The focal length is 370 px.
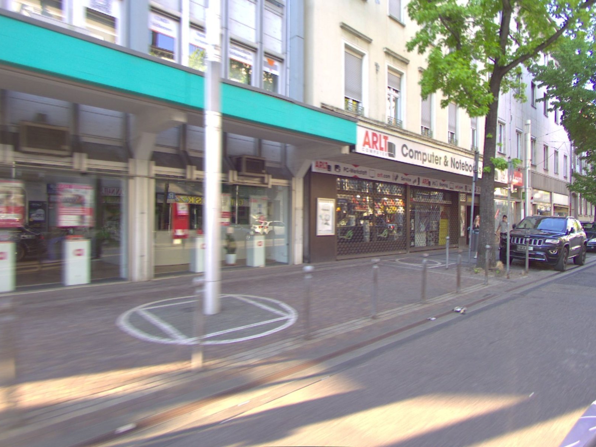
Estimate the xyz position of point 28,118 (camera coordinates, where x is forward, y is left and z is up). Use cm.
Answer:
(730, 523, 196)

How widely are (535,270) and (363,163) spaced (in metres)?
6.26

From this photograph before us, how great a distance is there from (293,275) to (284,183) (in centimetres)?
317

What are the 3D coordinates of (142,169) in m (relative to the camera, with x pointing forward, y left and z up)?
(8.24, 3.42, 1.14)

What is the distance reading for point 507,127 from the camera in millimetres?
22914

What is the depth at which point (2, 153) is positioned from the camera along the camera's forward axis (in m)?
6.63

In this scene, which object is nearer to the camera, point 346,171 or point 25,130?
point 25,130

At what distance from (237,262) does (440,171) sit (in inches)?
342

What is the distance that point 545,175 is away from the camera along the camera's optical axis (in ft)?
92.8

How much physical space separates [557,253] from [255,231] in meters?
9.39

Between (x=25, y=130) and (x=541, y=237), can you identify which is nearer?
(x=25, y=130)

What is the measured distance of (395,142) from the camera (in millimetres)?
11422

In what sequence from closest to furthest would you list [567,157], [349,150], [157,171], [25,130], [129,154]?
[25,130]
[129,154]
[157,171]
[349,150]
[567,157]

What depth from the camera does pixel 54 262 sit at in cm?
805

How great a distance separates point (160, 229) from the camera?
12146 millimetres

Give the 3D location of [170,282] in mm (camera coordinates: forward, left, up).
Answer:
(8025, 2731, -1221)

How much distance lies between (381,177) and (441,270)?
15.3 feet

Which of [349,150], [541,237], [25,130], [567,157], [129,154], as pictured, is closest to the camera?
[25,130]

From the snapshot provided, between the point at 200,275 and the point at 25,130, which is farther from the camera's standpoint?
the point at 200,275

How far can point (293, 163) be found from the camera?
37.2 ft

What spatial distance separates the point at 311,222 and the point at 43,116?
7147 mm

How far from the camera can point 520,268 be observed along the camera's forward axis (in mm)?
11463

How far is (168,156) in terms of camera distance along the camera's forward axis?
9.06m
